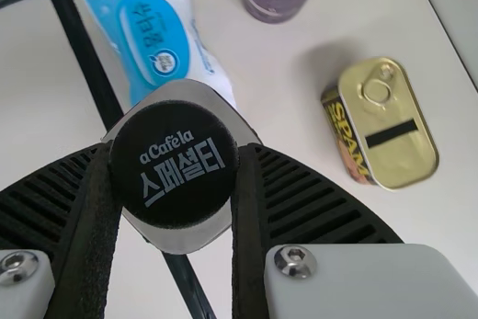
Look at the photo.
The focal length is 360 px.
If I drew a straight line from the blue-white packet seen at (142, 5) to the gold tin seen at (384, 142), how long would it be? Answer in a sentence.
The distance is about 21.4 cm.
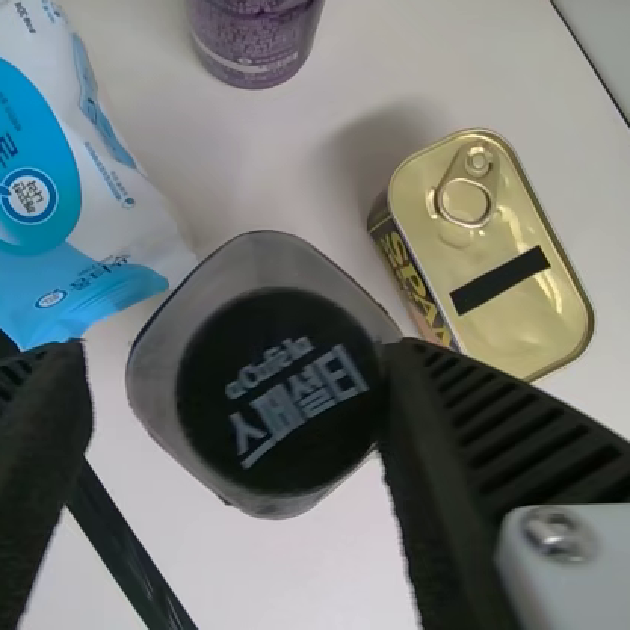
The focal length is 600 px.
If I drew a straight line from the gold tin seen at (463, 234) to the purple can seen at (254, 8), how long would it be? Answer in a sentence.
The distance is about 11.5 cm.
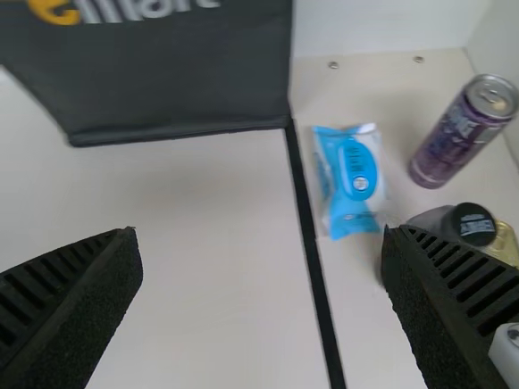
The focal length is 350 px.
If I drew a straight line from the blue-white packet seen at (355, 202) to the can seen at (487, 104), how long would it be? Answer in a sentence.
The distance is about 16.2 cm.
